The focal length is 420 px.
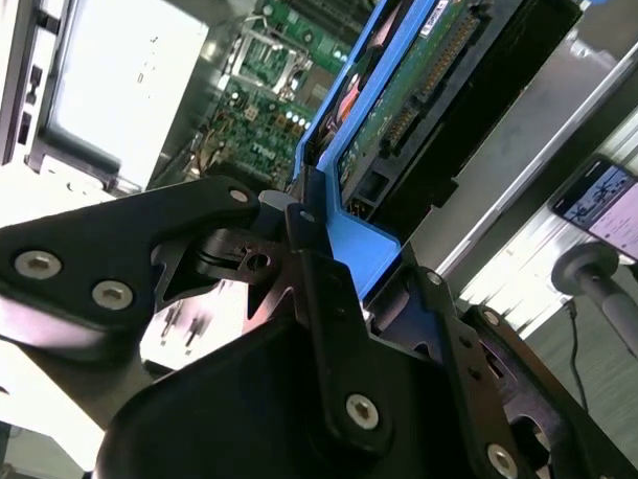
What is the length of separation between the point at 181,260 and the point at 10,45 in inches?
9.80

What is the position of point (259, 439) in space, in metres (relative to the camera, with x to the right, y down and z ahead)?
(-0.009, 0.029, 0.061)

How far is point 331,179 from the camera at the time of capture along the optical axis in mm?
152

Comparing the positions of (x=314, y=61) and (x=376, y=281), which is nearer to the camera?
(x=376, y=281)

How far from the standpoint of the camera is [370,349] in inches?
3.09

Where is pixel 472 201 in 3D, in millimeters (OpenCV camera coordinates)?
(131, -33, 354)

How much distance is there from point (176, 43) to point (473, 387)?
0.871 feet

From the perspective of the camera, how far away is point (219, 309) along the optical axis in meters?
0.58

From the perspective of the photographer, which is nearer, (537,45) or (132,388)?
(132,388)

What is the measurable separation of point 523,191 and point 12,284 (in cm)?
30.6

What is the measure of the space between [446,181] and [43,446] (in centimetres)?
253.4

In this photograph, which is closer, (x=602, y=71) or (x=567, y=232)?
(x=602, y=71)

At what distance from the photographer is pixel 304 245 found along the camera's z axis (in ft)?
0.34

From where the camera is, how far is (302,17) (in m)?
0.38

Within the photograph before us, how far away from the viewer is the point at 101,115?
0.936 ft

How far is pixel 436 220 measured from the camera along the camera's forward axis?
0.41 metres

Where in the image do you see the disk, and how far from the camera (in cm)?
[423,94], 12.1 cm

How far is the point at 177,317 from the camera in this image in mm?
578
